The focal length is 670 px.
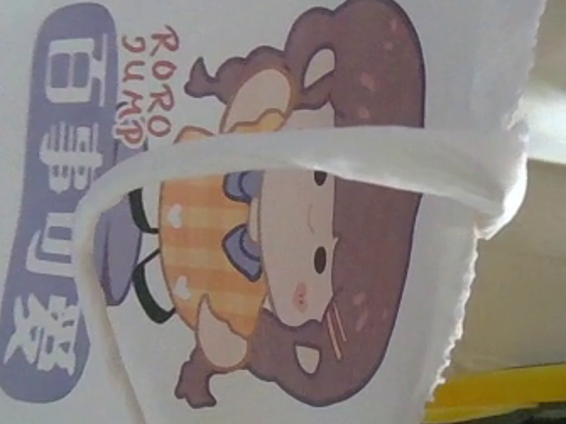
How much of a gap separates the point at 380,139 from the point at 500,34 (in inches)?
0.89

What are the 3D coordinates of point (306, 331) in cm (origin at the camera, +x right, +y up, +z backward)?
(0.4, -2.1, -11.5)

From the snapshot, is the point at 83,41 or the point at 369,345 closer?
the point at 369,345

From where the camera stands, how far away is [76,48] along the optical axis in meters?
0.16

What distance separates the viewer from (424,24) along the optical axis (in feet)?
0.34

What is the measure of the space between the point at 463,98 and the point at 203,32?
6.5cm

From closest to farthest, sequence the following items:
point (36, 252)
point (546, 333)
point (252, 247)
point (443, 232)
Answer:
point (443, 232), point (252, 247), point (36, 252), point (546, 333)

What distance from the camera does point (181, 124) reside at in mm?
141

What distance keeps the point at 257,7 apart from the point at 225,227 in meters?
0.04

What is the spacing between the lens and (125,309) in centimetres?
14.2

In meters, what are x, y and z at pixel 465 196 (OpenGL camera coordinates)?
(0.024, 0.002, -0.086)

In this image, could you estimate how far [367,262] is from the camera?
107 mm

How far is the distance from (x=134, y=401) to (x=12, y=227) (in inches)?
2.31

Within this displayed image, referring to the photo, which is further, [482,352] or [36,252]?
[482,352]

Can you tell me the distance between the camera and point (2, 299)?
0.553 ft

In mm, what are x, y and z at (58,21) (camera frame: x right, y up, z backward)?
(-52, 45, -166)

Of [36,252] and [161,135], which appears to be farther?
[36,252]

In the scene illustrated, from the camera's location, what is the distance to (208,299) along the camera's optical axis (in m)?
0.13

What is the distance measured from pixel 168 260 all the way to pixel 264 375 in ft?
0.10

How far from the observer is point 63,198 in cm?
16.1

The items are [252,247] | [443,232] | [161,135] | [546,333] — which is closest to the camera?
[443,232]

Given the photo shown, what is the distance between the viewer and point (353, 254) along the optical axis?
0.11m

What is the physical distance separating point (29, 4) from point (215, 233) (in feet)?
0.28
